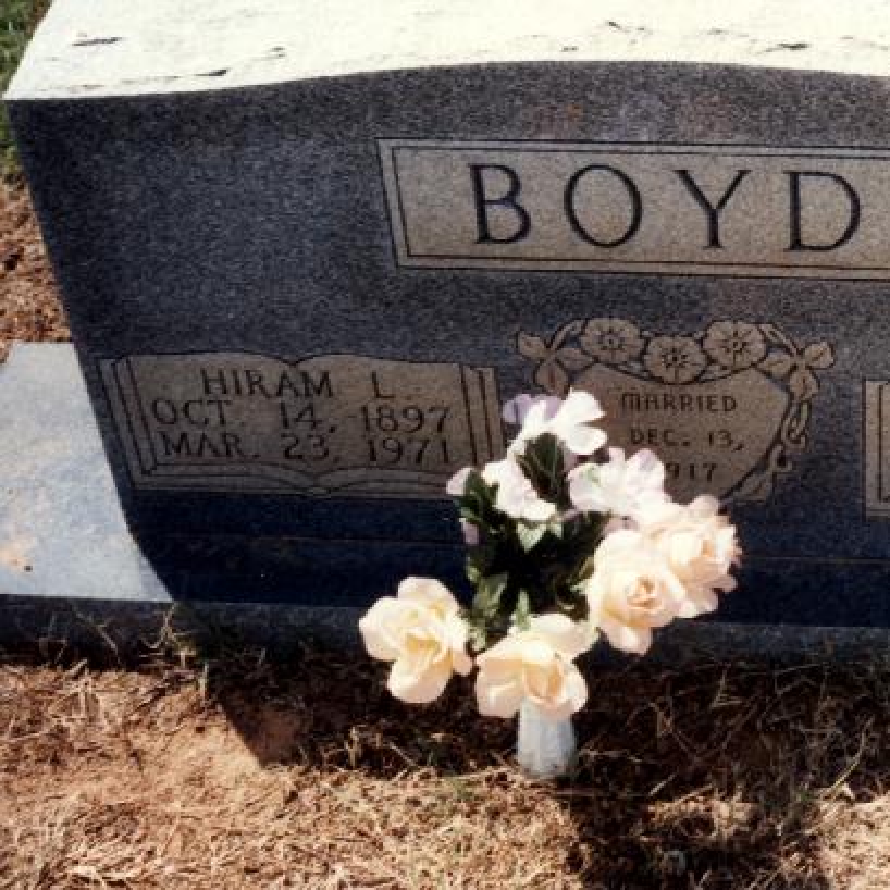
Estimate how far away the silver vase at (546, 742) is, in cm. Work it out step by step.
Endpoints: (546, 709), (546, 780)
Real size ~ 12.9 cm
Size in pixels = 780 - 709 = 71 px
Focal length ~ 1790 px
Distance = focal length * real size / size in pixels = 1790 * 12.9 / 71 = 325.2 cm
